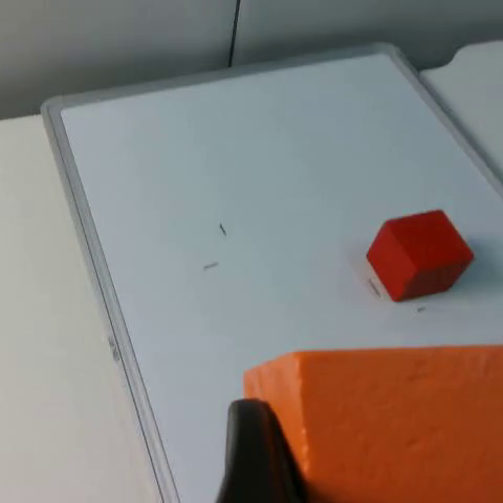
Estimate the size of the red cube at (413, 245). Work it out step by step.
Real span ≈ 7.0 cm
Opposite edges: (397, 218), (441, 291)
Apparent span = √((441 - 397)² + (291 - 218)²) = 85 px
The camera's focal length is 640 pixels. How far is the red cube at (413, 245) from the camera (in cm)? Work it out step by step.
Distance = focal length × real span / apparent span = 640 × 7.0 / 85 = 52.7 cm
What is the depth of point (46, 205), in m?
0.570
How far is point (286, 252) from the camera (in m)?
0.542
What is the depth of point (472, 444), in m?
0.101
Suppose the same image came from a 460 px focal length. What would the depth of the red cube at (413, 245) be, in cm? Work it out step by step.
Distance = focal length × real span / apparent span = 460 × 7.0 / 85 = 37.9 cm
